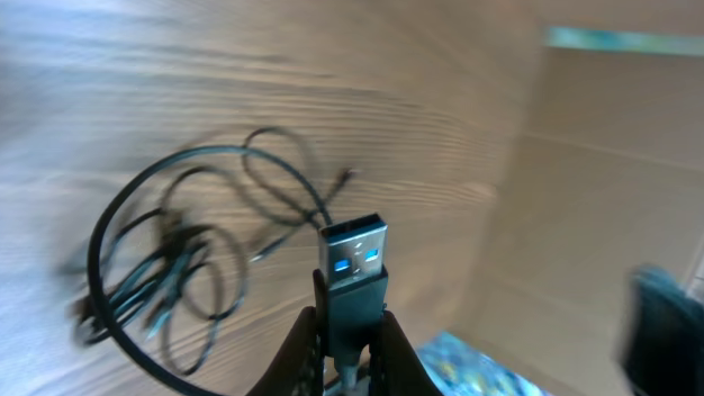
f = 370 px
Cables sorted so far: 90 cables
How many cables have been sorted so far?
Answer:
90 cables
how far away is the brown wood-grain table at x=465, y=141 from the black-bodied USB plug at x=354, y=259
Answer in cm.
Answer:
About 67.0 cm
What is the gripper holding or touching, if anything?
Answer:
It is holding a USB plug with a black body.
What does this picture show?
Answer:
A black gripper holds up a USB plug above a wood-grain surface where dark cables lie out of focus.
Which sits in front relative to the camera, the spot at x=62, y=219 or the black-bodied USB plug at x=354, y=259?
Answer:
The black-bodied USB plug at x=354, y=259
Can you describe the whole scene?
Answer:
A USB plug with a metal end is gripped between black fingers at the bottom of the view, with a dark cable looping nearby. Behind it, a bundled dark cable lies on a wood-grain surface. On the right are a blurry tan, cardboard-like area, a blue patterned item and a dark shape at the edge.
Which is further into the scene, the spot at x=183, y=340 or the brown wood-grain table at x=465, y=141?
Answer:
The brown wood-grain table at x=465, y=141
